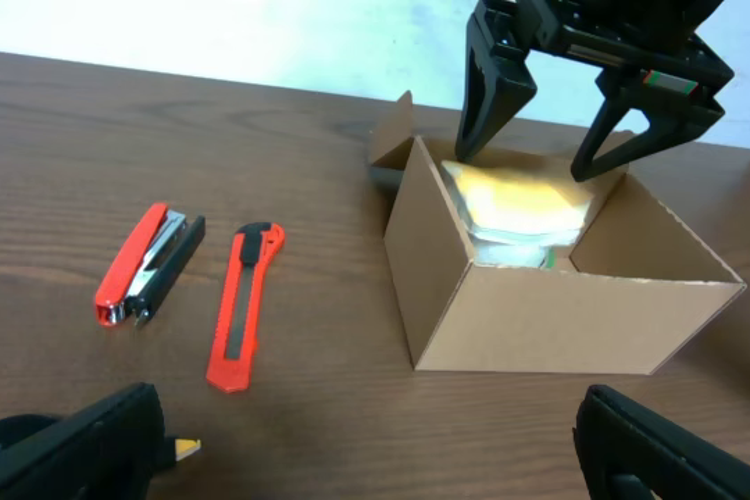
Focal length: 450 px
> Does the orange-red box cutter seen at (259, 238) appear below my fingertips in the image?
No.
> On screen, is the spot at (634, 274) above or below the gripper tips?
In the picture, the spot at (634, 274) is above the gripper tips.
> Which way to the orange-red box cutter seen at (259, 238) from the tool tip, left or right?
Left for the orange-red box cutter seen at (259, 238).
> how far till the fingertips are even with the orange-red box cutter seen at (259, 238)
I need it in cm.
Close to 23.9 cm.
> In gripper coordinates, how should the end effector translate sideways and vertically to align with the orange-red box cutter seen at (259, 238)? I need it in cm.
You'd move 8.1 cm left and 6.9 cm down.
